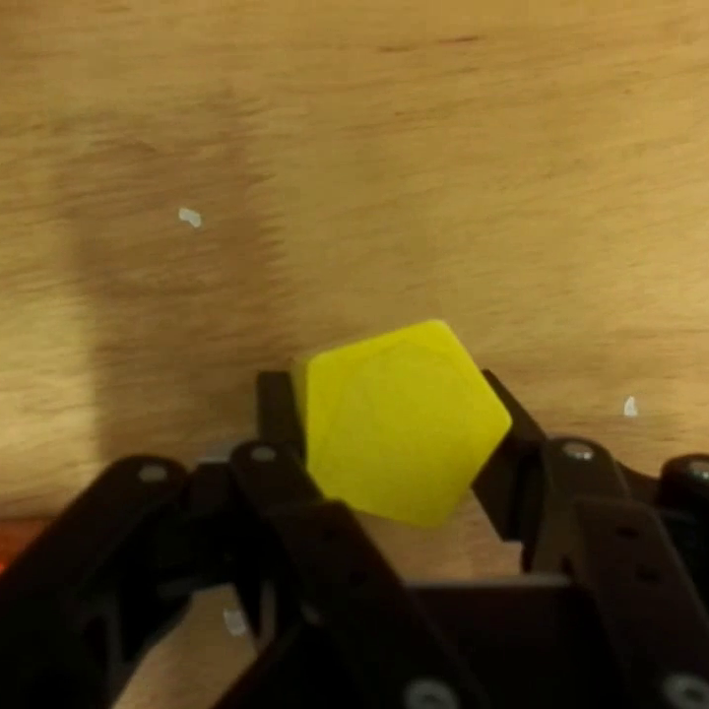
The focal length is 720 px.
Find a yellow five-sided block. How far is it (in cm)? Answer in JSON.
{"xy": [411, 404], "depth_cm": 14.1}
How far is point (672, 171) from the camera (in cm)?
18.1
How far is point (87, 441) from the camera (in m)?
0.174
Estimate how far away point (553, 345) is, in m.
0.180
